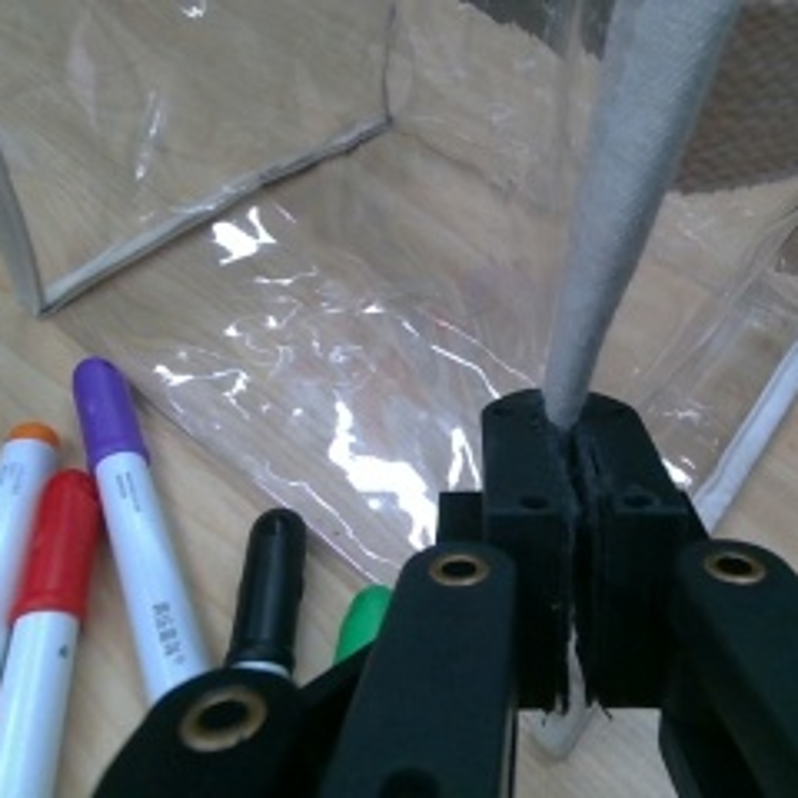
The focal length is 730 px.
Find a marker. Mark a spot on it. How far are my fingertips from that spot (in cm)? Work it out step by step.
Where the fingertips would meet: at (551, 441), depth ≈ 11.2 cm
Marker: at (31, 699), depth ≈ 16.7 cm
Forward = object depth - fingertip depth = 16.7 - 11.2 = 5.5 cm
Right of the fingertips ≈ -11.7 cm
Down from the fingertips ≈ 6.4 cm
Total distance = √(forward² + right² + down²) = √(5.5² + (-11.7)² + 6.4²) = 14.4 cm
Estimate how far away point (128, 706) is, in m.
0.181
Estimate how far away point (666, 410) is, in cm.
25.9
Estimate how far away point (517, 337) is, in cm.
27.9
